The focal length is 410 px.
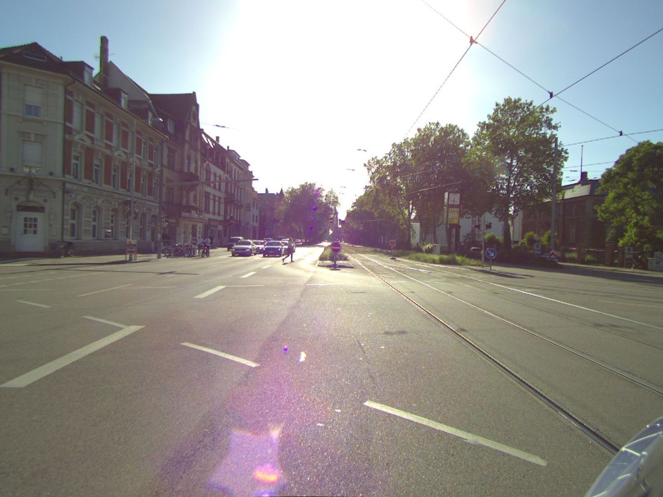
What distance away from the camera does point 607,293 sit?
1398 centimetres

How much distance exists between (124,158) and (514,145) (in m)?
36.3

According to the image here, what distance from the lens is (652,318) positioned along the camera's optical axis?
9.30 m

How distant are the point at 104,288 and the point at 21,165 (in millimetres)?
25705

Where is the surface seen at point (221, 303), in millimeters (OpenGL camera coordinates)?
(-2391, -1155, -8811)

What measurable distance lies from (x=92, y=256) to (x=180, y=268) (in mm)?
10050

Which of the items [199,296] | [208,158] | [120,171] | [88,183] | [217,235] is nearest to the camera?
[199,296]

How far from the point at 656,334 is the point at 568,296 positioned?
5.09 meters

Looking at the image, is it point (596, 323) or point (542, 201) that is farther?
point (542, 201)

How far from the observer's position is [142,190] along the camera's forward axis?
1465 inches

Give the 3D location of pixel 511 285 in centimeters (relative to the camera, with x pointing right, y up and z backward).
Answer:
(663, -130, -1576)

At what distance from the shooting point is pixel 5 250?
2334 cm

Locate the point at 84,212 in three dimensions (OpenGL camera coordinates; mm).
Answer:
(-17340, 2429, -27797)

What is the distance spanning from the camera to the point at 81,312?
740 cm

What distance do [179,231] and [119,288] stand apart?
3619 centimetres

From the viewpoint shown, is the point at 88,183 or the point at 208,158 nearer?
the point at 88,183

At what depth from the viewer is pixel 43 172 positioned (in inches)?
956

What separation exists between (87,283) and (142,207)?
27076 mm

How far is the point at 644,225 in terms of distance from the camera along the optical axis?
4215cm

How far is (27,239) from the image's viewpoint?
24294mm

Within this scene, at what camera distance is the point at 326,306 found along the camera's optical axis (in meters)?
8.90

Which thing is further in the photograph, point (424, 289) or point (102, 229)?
point (102, 229)

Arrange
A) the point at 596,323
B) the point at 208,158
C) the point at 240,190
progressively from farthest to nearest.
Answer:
the point at 240,190
the point at 208,158
the point at 596,323
